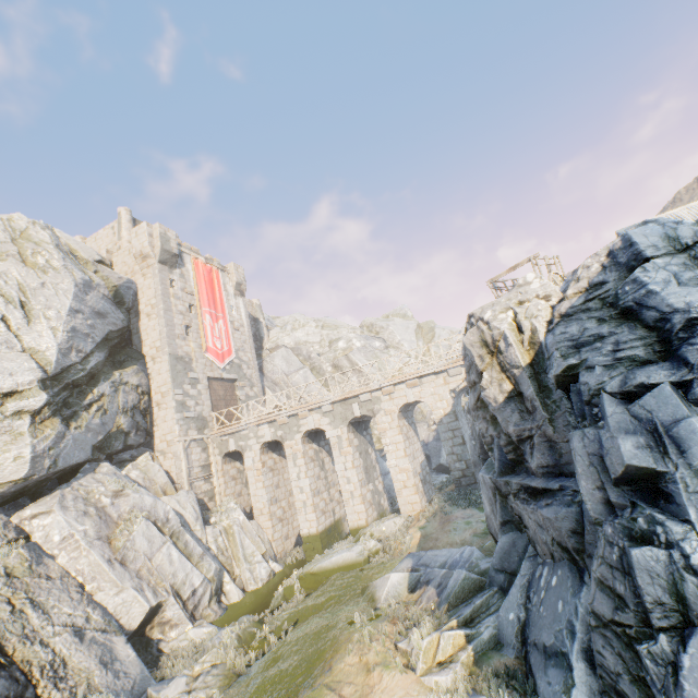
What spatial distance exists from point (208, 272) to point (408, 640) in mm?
26731

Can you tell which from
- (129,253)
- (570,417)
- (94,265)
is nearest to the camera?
(570,417)

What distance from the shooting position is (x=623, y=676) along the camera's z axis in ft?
15.7

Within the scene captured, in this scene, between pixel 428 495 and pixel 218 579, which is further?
pixel 428 495

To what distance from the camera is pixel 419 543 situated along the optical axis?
13.6m

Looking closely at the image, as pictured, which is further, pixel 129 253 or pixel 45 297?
pixel 129 253

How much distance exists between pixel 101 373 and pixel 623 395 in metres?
22.1

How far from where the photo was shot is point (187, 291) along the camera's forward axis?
990 inches

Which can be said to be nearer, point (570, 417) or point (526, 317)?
point (570, 417)

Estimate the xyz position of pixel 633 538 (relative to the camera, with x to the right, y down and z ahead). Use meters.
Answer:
(3.98, 2.65, 4.89)

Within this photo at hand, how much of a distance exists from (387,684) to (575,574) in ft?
14.5

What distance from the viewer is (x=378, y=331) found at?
42.9 meters

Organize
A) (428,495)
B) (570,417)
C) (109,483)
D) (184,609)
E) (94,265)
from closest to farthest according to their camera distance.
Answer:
(570,417) < (184,609) < (109,483) < (428,495) < (94,265)

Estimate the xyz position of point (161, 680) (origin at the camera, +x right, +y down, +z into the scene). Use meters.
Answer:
(-6.32, 11.18, 11.79)

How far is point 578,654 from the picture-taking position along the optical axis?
547cm

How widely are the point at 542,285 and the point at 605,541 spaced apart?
5.35 m

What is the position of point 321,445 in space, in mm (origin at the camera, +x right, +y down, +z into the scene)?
(-1795, 6231, 22531)

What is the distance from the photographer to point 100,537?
14.0m

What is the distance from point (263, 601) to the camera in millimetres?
15773

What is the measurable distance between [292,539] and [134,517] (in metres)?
9.95

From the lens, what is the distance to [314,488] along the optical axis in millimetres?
20266

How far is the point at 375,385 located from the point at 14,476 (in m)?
15.2

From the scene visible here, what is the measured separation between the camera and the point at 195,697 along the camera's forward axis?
9328 millimetres
